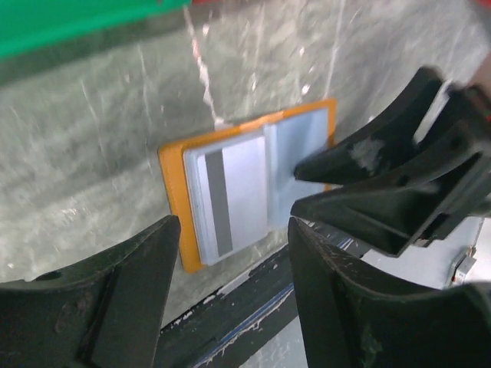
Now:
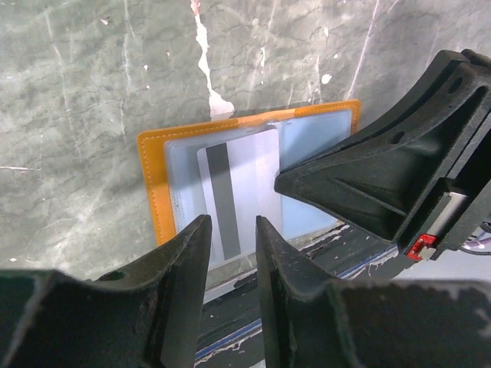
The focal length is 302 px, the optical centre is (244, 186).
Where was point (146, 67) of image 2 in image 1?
[162, 108]
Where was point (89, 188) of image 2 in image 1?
[126, 216]
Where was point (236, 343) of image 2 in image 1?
[255, 323]
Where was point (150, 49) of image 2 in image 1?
[164, 93]
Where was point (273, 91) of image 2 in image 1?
[264, 109]
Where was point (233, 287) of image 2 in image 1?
[248, 277]
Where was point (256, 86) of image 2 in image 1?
[250, 107]
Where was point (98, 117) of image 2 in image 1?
[128, 157]
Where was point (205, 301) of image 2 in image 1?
[227, 293]
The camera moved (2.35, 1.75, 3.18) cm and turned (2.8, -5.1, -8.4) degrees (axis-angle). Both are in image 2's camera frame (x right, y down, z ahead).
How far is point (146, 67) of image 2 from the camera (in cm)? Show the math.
Match in image 1: (162, 108)
Lens distortion: small
Corrected for the turn = (162, 108) rotated by (-2.8, 5.1, 8.4) degrees = (202, 116)
Parallax in x = 202 − 146 = 56 px
Pixels from centre = 202 − 244 = -42 px
Depth = (focal length × move right − pixels from centre × move ahead) ÷ parallax = (302 × 2.35 − (-42) × 3.18) ÷ 56 = (709.7 − (-133.56)) ÷ 56 = 843.26 ÷ 56 = 15.1 cm
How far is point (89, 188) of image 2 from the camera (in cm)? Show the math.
Match in image 1: (126, 216)
Lens distortion: small
Corrected for the turn = (126, 216) rotated by (-2.8, 5.1, 8.4) degrees = (151, 215)
Parallax in x = 151 − 89 = 62 px
Pixels from centre = 151 − 244 = -93 px
Depth = (focal length × move right − pixels from centre × move ahead) ÷ parallax = (302 × 2.35 − (-93) × 3.18) ÷ 62 = (709.7 − (-295.74)) ÷ 62 = 1005.44 ÷ 62 = 16.2 cm
